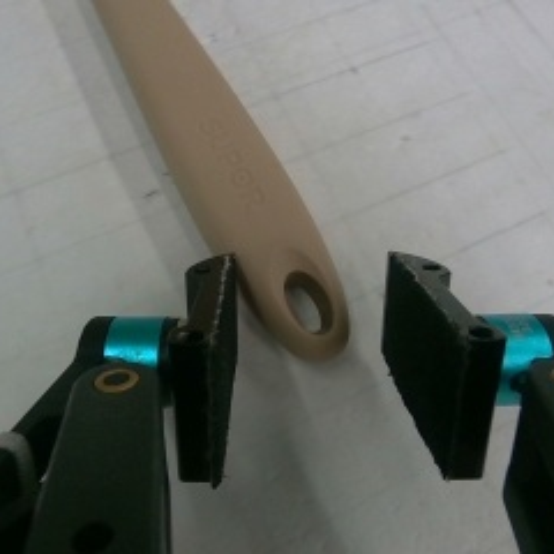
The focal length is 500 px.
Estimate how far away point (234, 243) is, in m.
0.096
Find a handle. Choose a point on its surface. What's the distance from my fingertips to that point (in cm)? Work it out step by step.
Where the fingertips would meet: pixel (299, 315), depth: about 11.2 cm
Handle: pixel (245, 204), depth: about 9.8 cm
Ahead = object depth - fingertip depth = 9.8 - 11.2 = -1.4 cm
Right of the fingertips: about -1.2 cm
Down from the fingertips: about -2.3 cm
Total distance = sqrt(ahead^2 + right^2 + down^2) = sqrt((-1.4)^2 + (-1.2)^2 + (-2.3)^2) = 2.9 cm
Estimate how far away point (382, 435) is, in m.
0.107
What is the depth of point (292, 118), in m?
0.133
